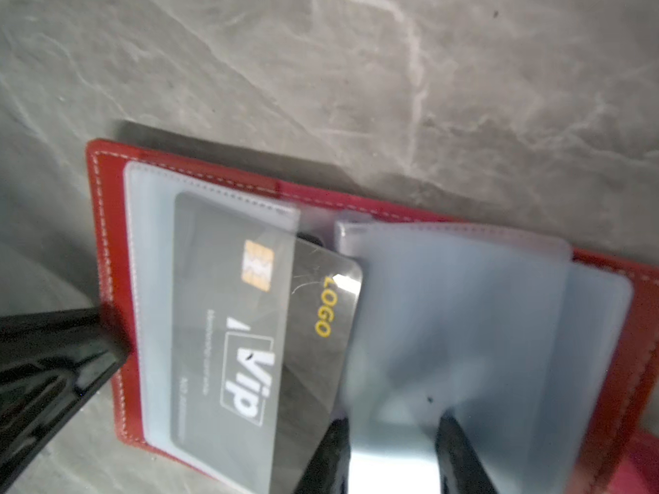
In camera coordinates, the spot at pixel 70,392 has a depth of 11.7 cm.
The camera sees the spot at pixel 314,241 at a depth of 8.5 cm.
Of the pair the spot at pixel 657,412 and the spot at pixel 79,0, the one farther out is the spot at pixel 79,0.
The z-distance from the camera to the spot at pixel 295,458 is 10.3 cm.
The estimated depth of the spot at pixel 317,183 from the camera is 9.2 cm.
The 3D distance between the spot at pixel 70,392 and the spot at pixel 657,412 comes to 16.9 cm.
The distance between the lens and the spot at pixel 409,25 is 7.4 cm.
